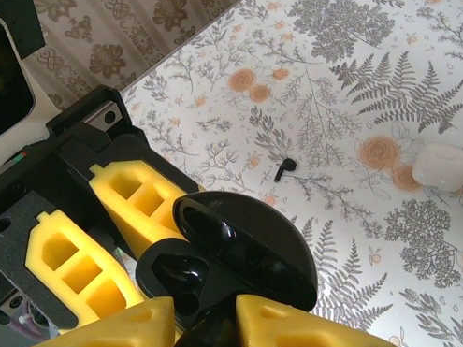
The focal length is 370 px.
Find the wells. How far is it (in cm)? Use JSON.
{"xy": [180, 278], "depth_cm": 10.9}
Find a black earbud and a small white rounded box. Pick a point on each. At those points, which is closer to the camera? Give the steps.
Black earbud: pixel (213, 346), depth ≈ 8.0 cm
Small white rounded box: pixel (444, 166), depth ≈ 34.5 cm
Compare the depths: 8.0 < 34.5
Closer to the camera: black earbud
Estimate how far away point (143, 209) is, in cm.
12.8
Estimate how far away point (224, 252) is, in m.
0.11
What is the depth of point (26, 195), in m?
0.13
